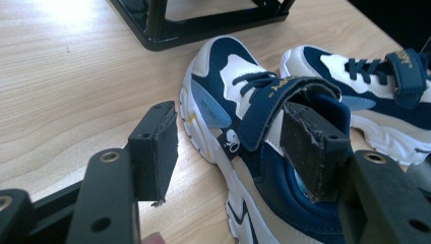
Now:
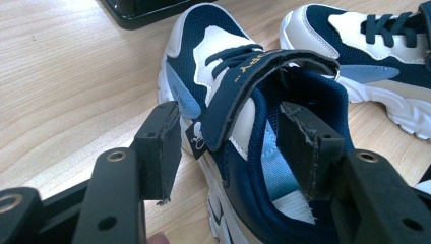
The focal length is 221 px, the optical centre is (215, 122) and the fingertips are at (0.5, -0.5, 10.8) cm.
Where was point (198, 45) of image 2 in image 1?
[224, 68]
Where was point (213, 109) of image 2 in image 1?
[250, 118]
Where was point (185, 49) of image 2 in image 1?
[213, 70]
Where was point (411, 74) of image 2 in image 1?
[384, 106]
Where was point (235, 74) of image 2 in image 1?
[267, 92]
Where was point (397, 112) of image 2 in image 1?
[373, 137]
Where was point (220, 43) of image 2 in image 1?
[241, 68]
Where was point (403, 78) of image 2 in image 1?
[378, 109]
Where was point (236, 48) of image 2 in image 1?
[255, 73]
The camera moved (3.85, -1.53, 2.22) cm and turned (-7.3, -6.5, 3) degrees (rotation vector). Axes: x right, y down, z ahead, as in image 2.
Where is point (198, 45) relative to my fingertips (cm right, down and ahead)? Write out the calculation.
In image 1: (224, 68)
Lens distortion: small
Without the rotation = (224, 68) rotated by (7.3, 6.5, -3) degrees = (246, 35)
Disparity in x = 246 - 198 = 48 px
Pixels from centre = 246 - 215 = 31 px
Depth = (focal length · move right - pixels from centre · move ahead) / disparity = (221 · 3.85 - 31 · 2.22) / 48 = (850.85 - 68.82) / 48 = 782.03 / 48 = 16.3 cm
Right of the camera = (x - centre x) · depth / focal length = (198 - 215) · 16.3 / 221 = -1.3 cm
Down from the camera = (y - centre y) · depth / focal length = (45 - 122) · 16.3 / 221 = -5.7 cm
From the fingertips = (right, down, depth) - fingertips = (-1.3, -5.7, 16.3) - (0.5, -0.5, 10.8) = (-1.8, -5.2, 5.5) cm
Between the fingers? no
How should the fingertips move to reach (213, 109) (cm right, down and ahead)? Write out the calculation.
In image 1: (250, 118)
Lens distortion: small
Without the rotation = (250, 118) rotated by (7.3, 6.5, -3) degrees = (276, 87)
Disparity in x = 276 - 213 = 63 px
Pixels from centre = 276 - 215 = 61 px
Depth = (focal length · move right - pixels from centre · move ahead) / disparity = (221 · 3.85 - 61 · 2.22) / 63 = (850.85 - 135.42) / 63 = 715.43 / 63 = 11.4 cm
Right of the camera = (x - centre x) · depth / focal length = (213 - 215) · 11.4 / 221 = -0.1 cm
Down from the camera = (y - centre y) · depth / focal length = (109 - 122) · 11.4 / 221 = -0.7 cm
From the fingertips = (right, down, depth) - fingertips = (-0.1, -0.7, 11.4) - (0.5, -0.5, 10.8) = (-0.6, -0.2, 0.6) cm
Between the fingers? maybe
